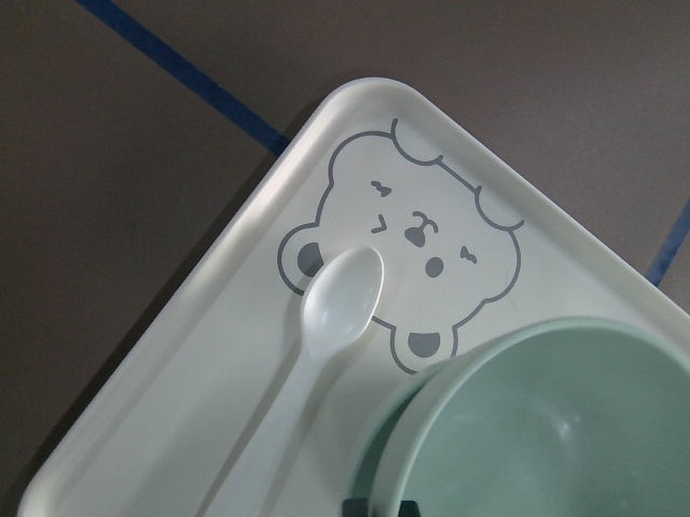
Behind point (258, 389), at a greater camera distance, sits point (582, 31), by 4 centimetres.
The camera sees point (153, 221) at a depth of 22 centimetres.
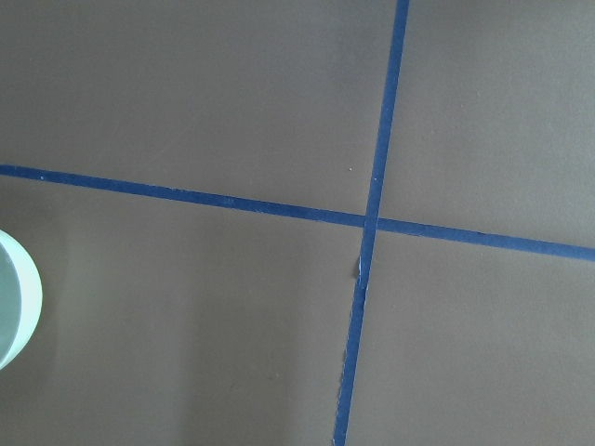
The camera sees point (359, 301) at a depth of 35 centimetres.
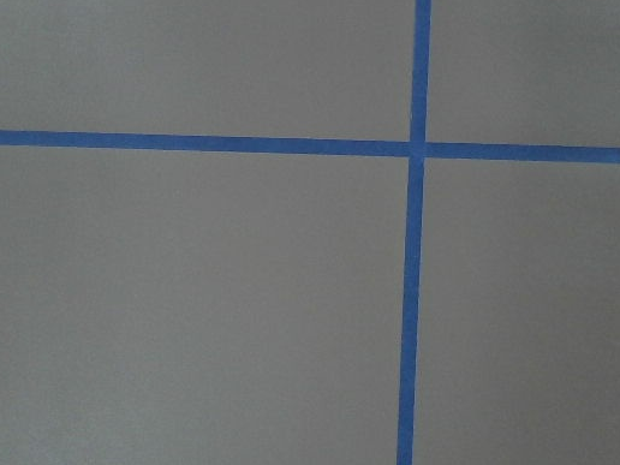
The camera sees point (81, 176) at a depth of 37 centimetres.
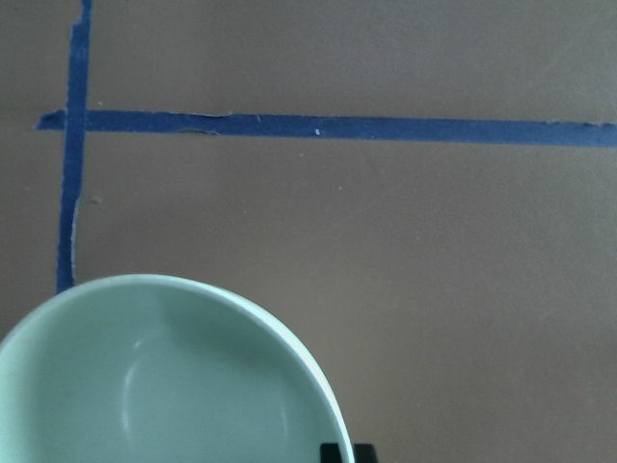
The camera sees point (572, 107) at a depth of 19 centimetres.
